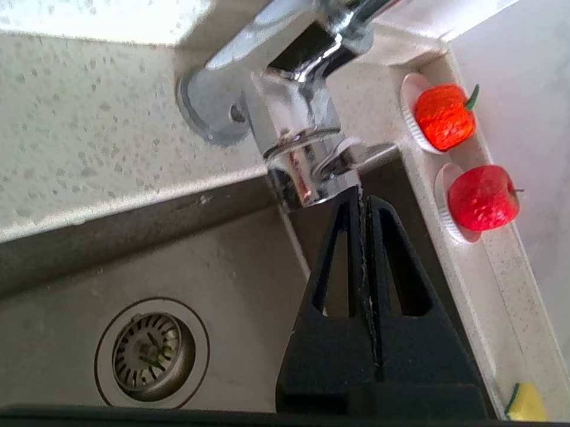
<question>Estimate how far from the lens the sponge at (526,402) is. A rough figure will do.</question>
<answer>Roughly 435 millimetres.</answer>
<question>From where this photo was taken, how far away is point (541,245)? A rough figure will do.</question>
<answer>Roughly 477 millimetres.</answer>
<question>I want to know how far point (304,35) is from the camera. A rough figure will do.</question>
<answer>Roughly 192 millimetres.</answer>
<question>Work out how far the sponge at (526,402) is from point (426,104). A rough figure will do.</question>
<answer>Roughly 382 millimetres.</answer>
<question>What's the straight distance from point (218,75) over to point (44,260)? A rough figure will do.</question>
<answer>Roughly 157 millimetres.</answer>
